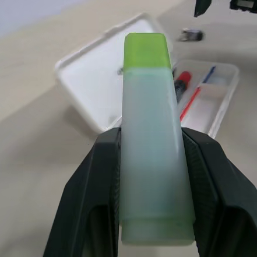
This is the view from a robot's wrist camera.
Guess how far the mint-green highlighter at (150,147) is from the lens.
Answer: 8.4 centimeters
I need the width of the mint-green highlighter at (150,147).
Answer: 2.3 centimeters
